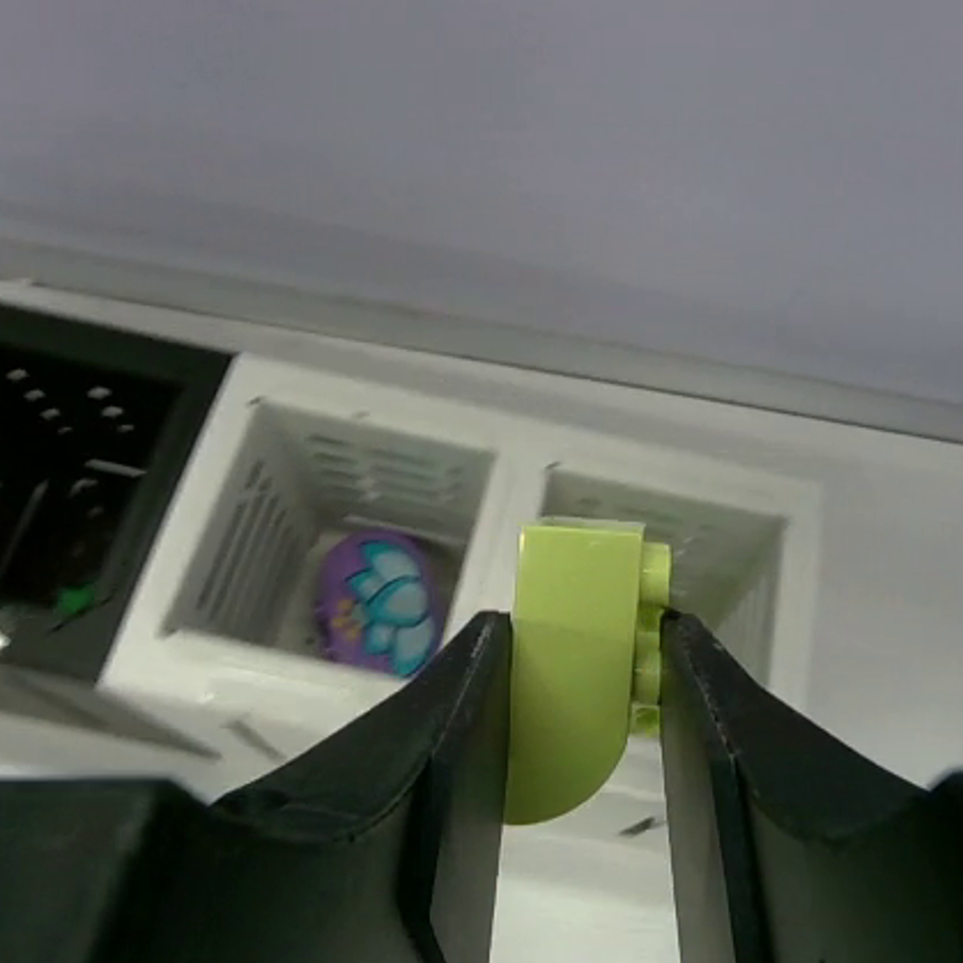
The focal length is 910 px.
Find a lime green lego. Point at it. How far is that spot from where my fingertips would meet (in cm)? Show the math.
Where the fingertips would meet: pixel (583, 631), depth ≈ 14.9 cm
Lime green lego: pixel (578, 658), depth ≈ 13.7 cm
Ahead = object depth − fingertip depth = 13.7 − 14.9 = -1.2 cm
Right of the fingertips ≈ -0.1 cm
Down from the fingertips ≈ 0.2 cm
Straight-line distance = √(ahead² + right² + down²) = √((-1.2)² + (-0.1)² + 0.2²) = 1.2 cm
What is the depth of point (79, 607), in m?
0.241
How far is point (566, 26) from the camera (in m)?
0.312
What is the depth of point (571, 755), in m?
0.138
